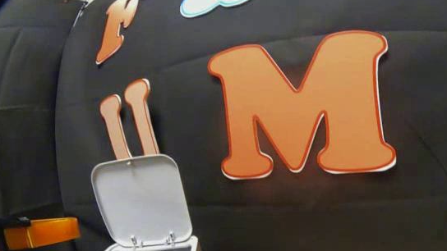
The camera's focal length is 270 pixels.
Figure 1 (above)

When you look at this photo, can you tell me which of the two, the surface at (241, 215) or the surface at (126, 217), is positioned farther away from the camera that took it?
I think the surface at (241, 215).

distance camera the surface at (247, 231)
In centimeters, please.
67cm or so.

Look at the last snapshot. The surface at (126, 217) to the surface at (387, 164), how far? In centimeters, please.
I get 62cm.

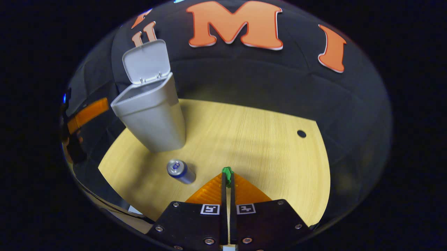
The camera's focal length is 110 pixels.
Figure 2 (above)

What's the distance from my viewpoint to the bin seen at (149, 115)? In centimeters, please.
The bin seen at (149, 115) sits about 34cm away.

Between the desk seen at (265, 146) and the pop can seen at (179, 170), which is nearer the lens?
The pop can is closer to the camera.

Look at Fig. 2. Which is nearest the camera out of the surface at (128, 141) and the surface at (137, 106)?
The surface at (137, 106) is closer.

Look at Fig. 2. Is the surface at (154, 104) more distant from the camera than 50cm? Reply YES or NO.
NO

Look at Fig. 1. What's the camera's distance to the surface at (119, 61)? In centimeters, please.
87cm from the camera.

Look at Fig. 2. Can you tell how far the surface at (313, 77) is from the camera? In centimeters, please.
40cm.

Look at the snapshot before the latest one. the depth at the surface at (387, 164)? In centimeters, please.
Its depth is about 50cm.

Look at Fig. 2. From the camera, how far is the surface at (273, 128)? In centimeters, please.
63cm from the camera.

